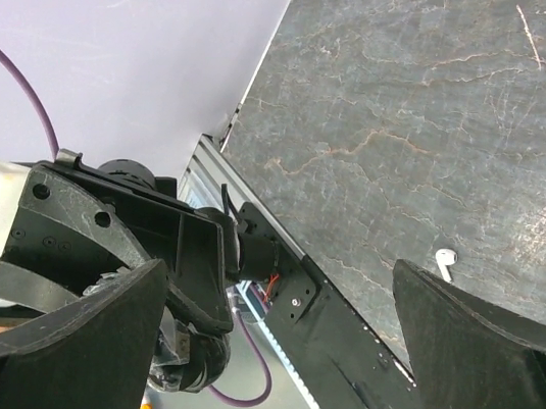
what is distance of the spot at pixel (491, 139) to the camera 13.9 in from the camera.
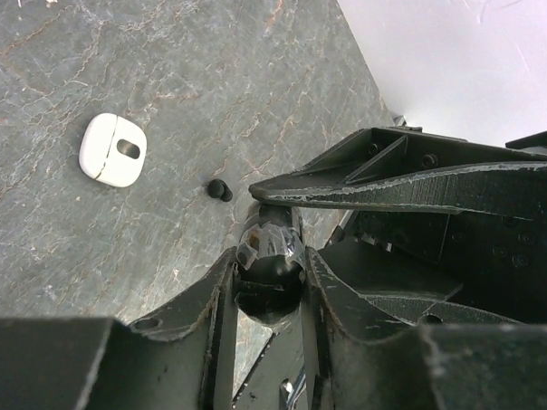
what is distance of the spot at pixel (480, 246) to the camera 5.9 in from the camera.
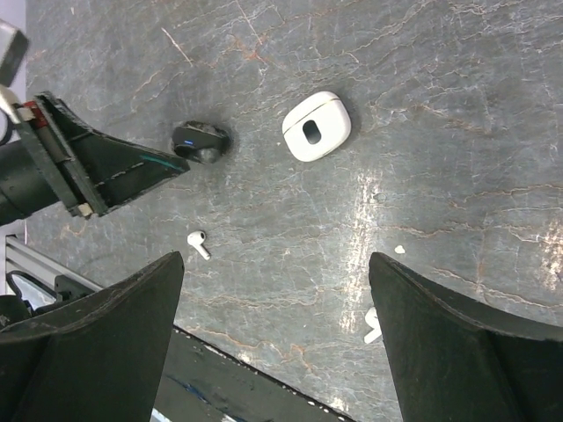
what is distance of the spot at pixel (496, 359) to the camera 2.5 in from the camera.
